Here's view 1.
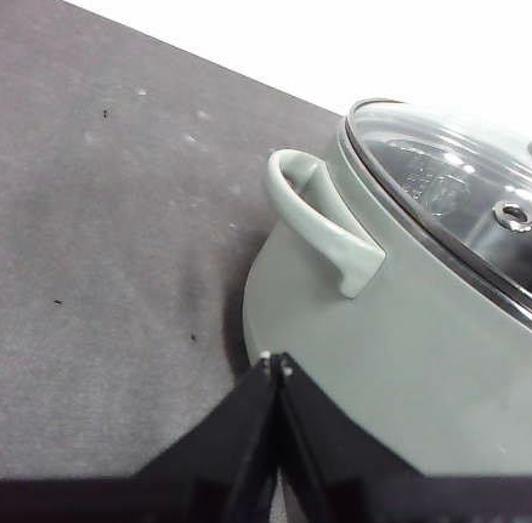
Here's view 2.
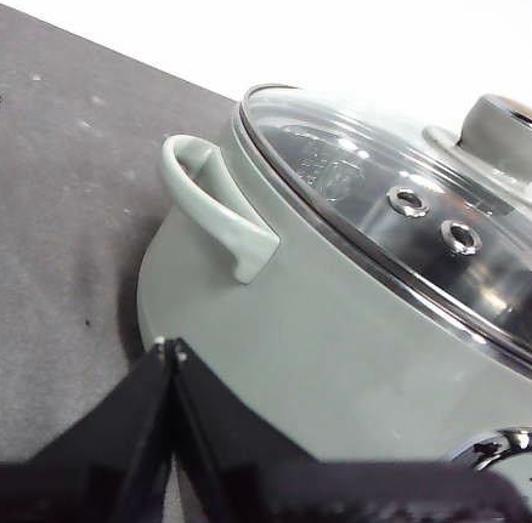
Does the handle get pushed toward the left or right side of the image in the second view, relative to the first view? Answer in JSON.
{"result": "left"}
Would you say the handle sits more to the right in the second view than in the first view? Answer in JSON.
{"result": "no"}
